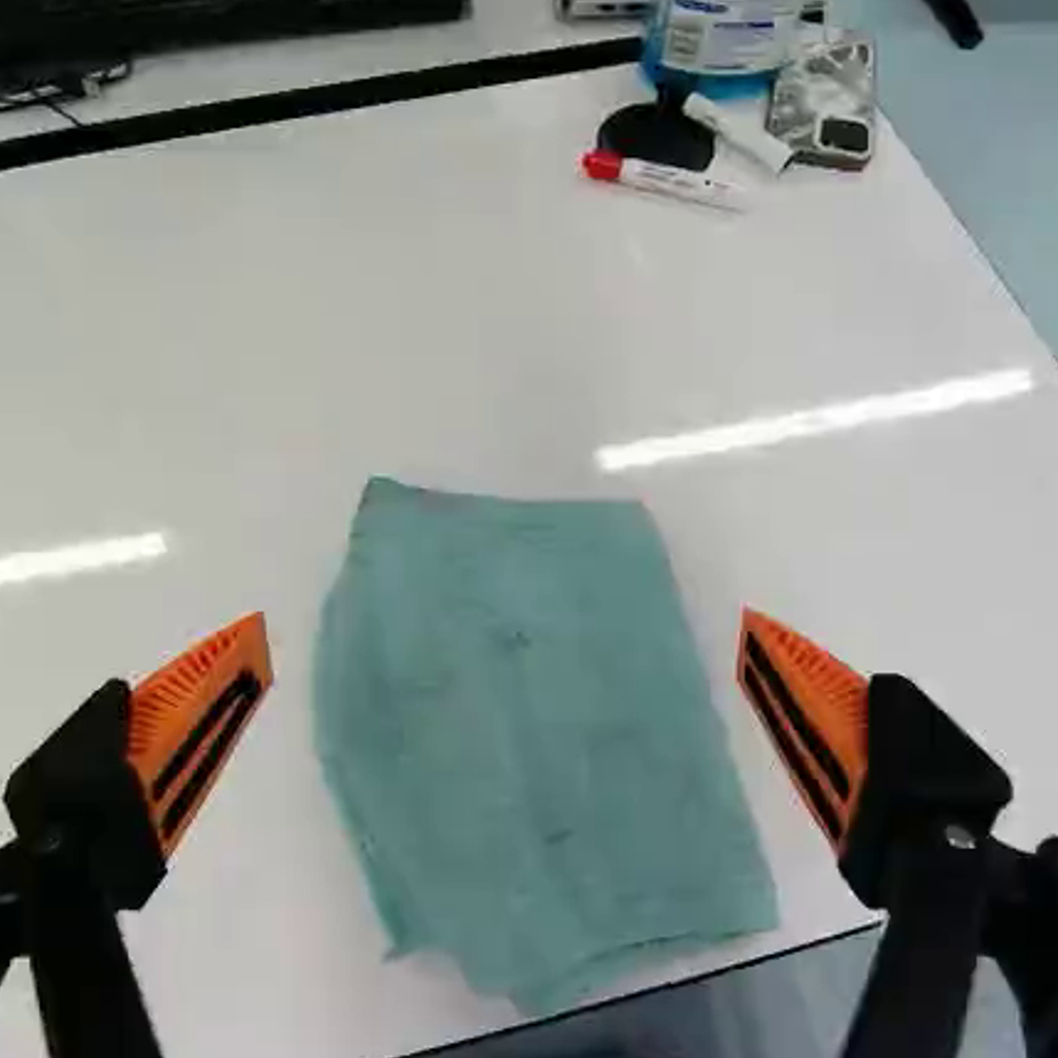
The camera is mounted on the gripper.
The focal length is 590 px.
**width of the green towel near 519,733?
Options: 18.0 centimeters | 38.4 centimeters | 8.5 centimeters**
18.0 centimeters

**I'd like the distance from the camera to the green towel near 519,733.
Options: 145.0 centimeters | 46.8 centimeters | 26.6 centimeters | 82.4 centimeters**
26.6 centimeters

